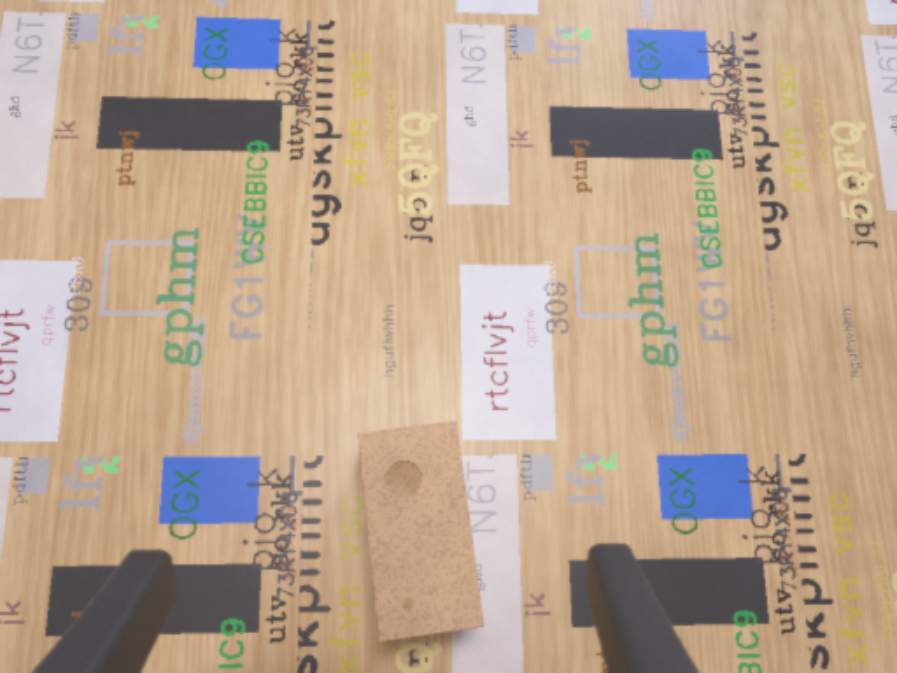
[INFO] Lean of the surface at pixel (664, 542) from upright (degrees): 90 degrees
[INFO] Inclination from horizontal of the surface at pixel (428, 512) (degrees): 0 degrees
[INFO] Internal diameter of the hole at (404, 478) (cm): 1.8cm
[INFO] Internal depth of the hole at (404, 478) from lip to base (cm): 0.5cm
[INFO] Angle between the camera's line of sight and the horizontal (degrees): 76 degrees
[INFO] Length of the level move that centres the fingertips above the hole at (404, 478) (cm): 3.1cm
